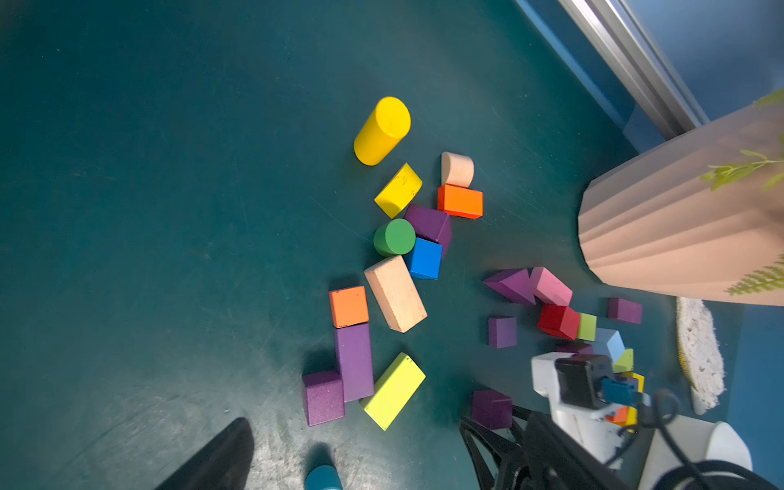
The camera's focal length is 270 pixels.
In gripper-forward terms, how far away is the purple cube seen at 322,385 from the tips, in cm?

Still 9 cm.

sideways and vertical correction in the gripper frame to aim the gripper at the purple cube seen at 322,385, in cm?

Move the gripper 5 cm left and 9 cm down.

